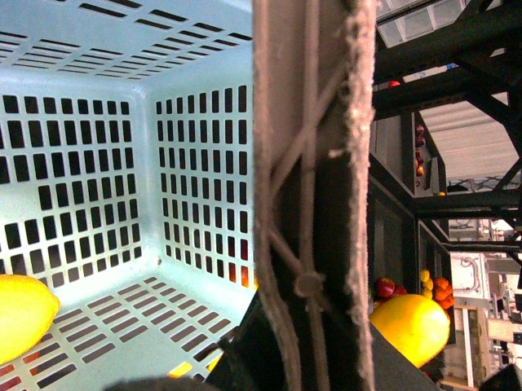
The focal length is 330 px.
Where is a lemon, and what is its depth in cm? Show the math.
Location: (29, 307)
Edges: (30, 277), (30, 349)
Size in pixels = 349 - 277 = 72 px
Physical size ~ 5.6 cm
Depth = focal length * physical size / size in pixels = 330 * 5.6 / 72 = 25.7 cm
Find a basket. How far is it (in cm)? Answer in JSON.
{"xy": [126, 103], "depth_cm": 33.0}
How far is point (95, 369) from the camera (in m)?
0.062
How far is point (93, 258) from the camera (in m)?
0.328
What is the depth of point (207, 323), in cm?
29.9
